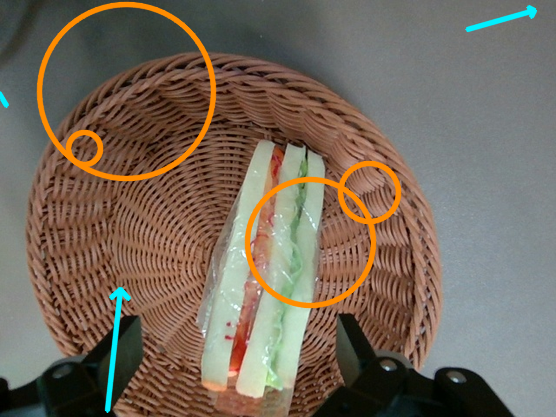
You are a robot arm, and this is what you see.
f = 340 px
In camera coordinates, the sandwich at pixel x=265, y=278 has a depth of 17 centimeters.
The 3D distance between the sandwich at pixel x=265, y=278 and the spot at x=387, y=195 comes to 9 centimeters.
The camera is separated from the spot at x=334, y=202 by 24 centimeters.
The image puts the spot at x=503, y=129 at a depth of 22 centimeters.
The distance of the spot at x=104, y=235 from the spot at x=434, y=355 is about 29 centimeters.
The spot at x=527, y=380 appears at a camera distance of 26 centimeters.
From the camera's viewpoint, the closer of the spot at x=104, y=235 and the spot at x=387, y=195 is the spot at x=387, y=195.
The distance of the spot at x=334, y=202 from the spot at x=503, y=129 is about 12 centimeters.
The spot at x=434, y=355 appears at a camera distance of 27 centimeters.
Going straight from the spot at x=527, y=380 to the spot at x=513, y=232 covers 12 centimeters.
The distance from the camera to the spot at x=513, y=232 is 23 centimeters.
